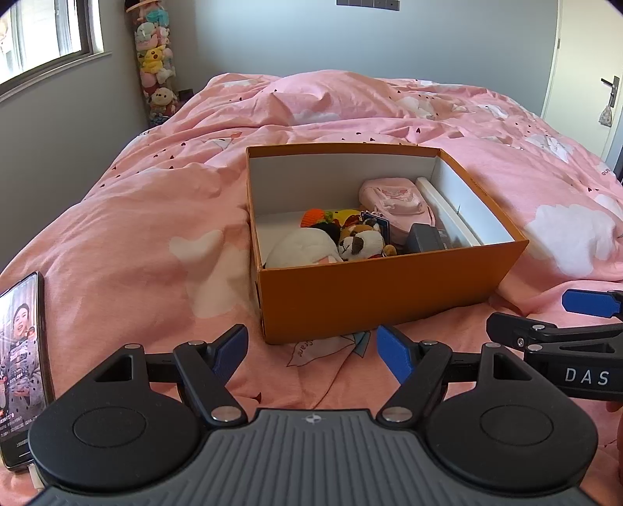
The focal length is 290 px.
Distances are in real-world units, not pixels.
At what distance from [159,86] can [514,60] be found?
107.37 inches

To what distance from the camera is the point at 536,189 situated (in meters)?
0.323

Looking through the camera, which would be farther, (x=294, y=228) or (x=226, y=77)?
(x=226, y=77)

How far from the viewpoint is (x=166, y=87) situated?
160.7cm

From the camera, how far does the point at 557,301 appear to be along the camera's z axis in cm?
26.5

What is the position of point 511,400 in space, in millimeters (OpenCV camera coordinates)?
(51, 36, 55)

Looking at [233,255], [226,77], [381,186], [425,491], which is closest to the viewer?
[425,491]

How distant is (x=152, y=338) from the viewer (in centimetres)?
19.8

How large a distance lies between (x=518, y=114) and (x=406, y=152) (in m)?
1.116

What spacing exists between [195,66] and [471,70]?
2080mm

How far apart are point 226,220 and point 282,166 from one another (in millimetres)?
104

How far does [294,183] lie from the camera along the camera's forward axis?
40.0 centimetres

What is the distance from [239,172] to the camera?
0.458 meters

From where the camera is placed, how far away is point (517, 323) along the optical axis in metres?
0.130

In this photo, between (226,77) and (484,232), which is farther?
(226,77)

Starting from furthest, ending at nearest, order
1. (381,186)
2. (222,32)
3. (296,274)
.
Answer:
(222,32) → (381,186) → (296,274)

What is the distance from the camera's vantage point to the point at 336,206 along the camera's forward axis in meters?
0.447

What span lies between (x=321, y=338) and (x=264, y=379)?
0.076 meters

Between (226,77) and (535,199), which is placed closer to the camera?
(535,199)

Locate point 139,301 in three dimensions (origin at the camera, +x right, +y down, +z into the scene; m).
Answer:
(-0.138, 0.032, 0.202)

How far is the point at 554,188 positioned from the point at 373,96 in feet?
1.776

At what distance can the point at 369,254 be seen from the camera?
311 mm

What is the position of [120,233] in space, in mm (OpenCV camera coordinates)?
(-177, -25, 224)
